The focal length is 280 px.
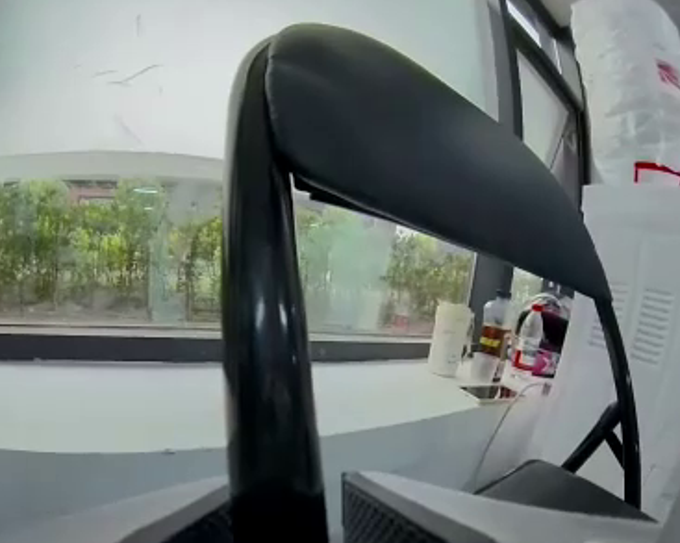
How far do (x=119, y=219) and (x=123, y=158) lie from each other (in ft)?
0.401

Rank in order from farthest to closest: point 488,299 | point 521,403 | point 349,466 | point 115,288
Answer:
point 488,299 → point 521,403 → point 115,288 → point 349,466

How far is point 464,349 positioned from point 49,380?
86.1 cm

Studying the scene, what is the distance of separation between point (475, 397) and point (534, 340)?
0.377 metres

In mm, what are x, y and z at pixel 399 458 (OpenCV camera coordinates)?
(102, 285, 371)

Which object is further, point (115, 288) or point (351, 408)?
point (115, 288)

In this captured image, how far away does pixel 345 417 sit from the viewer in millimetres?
358

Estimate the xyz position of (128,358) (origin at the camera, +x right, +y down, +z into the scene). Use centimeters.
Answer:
(-37.5, 14.2, 39.2)

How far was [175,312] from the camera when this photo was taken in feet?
1.668

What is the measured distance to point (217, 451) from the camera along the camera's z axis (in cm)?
23.1

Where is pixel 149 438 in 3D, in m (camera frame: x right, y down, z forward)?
(-0.200, 0.170, 0.215)

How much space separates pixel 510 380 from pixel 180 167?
930 mm

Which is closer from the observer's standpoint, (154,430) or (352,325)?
(154,430)

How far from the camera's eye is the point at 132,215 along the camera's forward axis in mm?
467

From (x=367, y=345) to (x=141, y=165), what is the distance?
641 mm

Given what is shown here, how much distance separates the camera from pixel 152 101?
0.465 metres

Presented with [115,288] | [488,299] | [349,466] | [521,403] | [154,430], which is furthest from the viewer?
[488,299]

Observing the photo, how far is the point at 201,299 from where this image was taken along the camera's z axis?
1.765 feet

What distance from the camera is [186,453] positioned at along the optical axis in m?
0.214

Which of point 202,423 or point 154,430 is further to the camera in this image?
point 202,423

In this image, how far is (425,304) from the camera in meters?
0.884

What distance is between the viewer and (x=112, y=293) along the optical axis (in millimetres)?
447

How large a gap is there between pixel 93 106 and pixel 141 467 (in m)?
0.645
